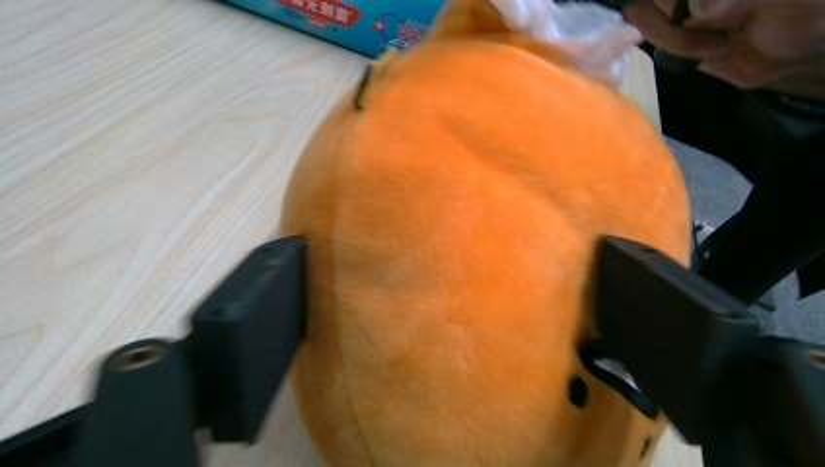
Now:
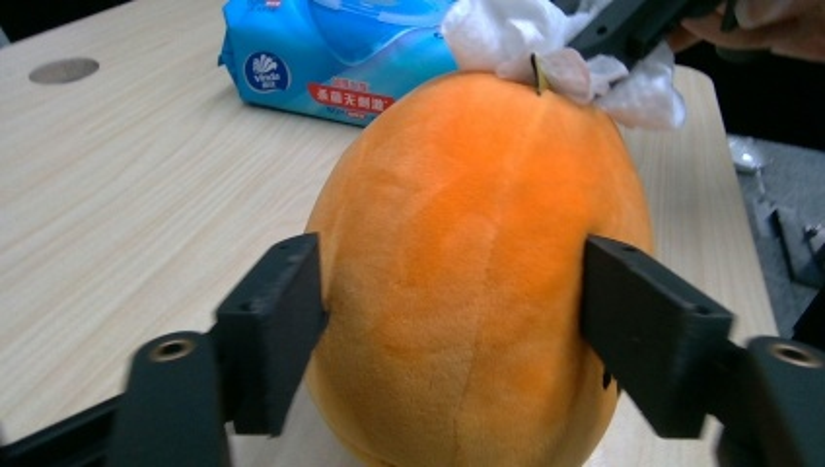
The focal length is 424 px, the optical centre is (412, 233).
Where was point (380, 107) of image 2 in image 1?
[343, 19]
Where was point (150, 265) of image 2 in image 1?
[65, 141]
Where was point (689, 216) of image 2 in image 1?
hidden
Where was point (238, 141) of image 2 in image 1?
[178, 28]
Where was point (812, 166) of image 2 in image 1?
[708, 170]
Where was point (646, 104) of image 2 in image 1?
moved
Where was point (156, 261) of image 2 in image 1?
[72, 138]
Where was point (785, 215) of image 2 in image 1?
hidden
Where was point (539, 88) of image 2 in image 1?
moved
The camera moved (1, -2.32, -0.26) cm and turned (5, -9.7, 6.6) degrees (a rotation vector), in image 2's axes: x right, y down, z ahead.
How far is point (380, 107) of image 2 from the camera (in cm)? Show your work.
Match in image 1: (343, 19)
Lens distortion: small
Without the rotation = (343, 19) rotated by (-5, 9.7, -6.6) degrees = (396, 71)
Parallax in y = 71 − 107 = -36 px
Pixels from centre = 71 − 233 = -162 px
Depth = (focal length × move down − pixels from centre × move ahead) ÷ parallax = (424 × (-2.32) − (-162) × (-0.26)) ÷ (-36) = (-983.68 − 42.12) ÷ (-36) = -1025.8 ÷ (-36) = 28.5 cm
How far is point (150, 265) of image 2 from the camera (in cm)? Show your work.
Match in image 1: (65, 141)
Lens distortion: small
Without the rotation = (65, 141) rotated by (-5, 9.7, -6.6) degrees = (169, 219)
Parallax in y = 219 − 265 = -46 px
Pixels from centre = 219 − 233 = -14 px
Depth = (focal length × move down − pixels from centre × move ahead) ÷ parallax = (424 × (-2.32) − (-14) × (-0.26)) ÷ (-46) = (-983.68 − 3.64) ÷ (-46) = -987.32 ÷ (-46) = 21.5 cm
